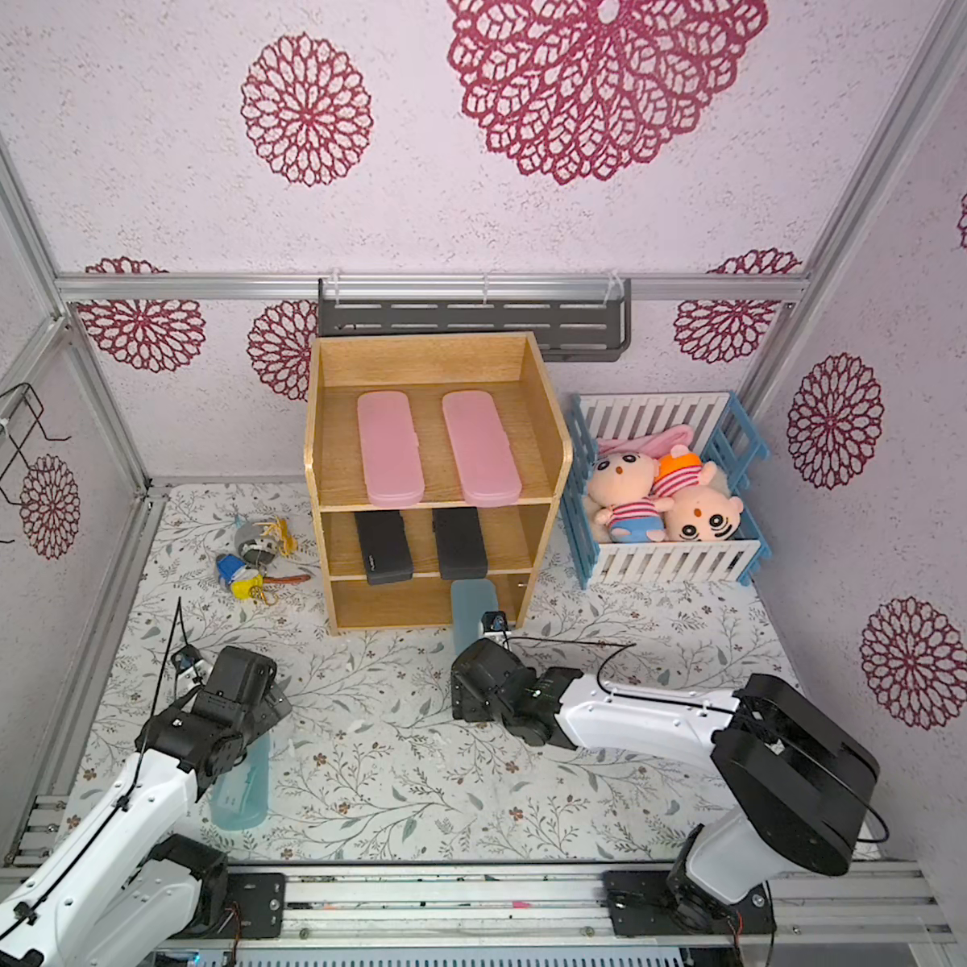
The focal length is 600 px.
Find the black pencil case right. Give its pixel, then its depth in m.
(462, 525), 0.925 m
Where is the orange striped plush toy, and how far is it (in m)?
(695, 506), 1.015 m
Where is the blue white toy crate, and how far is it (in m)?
(728, 436), 1.154 m
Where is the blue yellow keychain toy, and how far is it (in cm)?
(246, 583), 103.2 cm
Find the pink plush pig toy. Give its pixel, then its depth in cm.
(621, 476), 103.1 cm
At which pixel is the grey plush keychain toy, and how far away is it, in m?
(255, 549), 1.057 m
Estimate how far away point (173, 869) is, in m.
0.64
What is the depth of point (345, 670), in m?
0.97
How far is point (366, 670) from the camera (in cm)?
97.2
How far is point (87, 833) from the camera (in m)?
0.48
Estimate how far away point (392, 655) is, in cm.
98.7
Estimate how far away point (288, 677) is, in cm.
96.0
